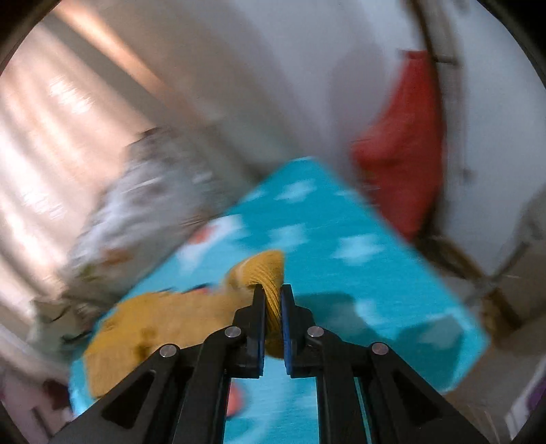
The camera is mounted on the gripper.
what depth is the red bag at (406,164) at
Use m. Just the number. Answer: 0.366
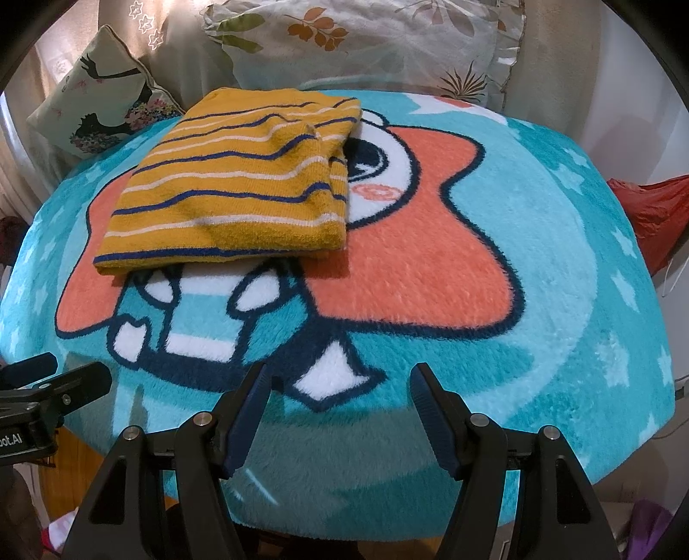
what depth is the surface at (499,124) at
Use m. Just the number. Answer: 0.263
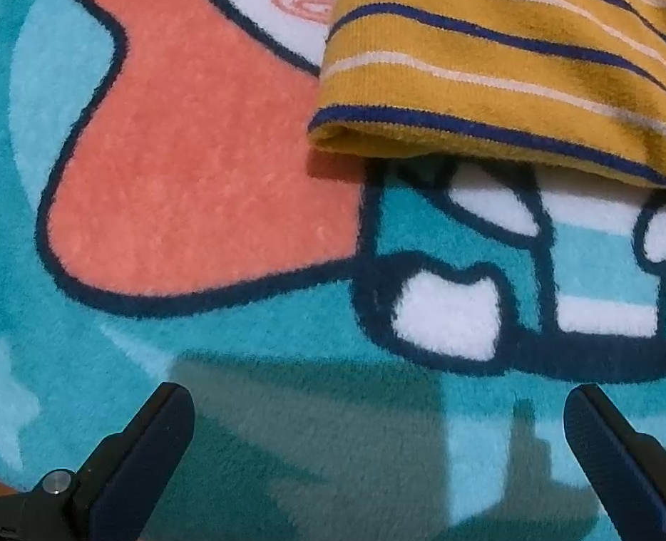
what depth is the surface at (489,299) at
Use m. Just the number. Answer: 0.148
